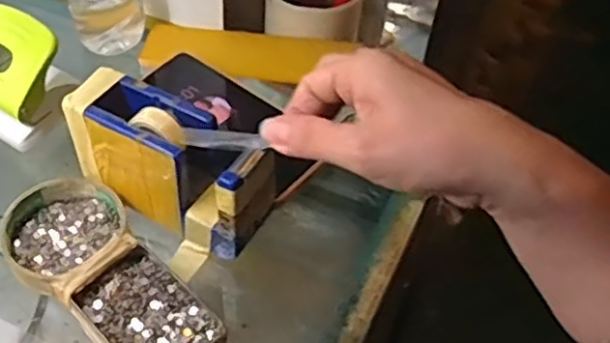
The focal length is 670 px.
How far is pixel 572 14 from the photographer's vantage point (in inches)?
49.27

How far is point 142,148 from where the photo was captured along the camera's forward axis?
396mm

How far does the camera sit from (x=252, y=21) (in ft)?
1.998

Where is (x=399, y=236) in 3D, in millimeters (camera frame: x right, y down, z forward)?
(59, 42, 464)

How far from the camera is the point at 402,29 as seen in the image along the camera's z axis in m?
0.623

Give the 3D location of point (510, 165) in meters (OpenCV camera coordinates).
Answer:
(0.082, -0.003, 0.300)

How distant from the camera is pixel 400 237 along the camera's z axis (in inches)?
18.23

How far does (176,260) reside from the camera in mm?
435

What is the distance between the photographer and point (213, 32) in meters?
0.584

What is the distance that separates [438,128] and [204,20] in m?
0.348

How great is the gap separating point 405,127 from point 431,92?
0.021m

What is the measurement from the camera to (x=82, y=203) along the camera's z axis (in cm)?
45.5

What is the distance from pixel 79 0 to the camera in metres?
0.546

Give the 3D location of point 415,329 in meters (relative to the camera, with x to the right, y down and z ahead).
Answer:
(0.177, 0.269, 1.206)
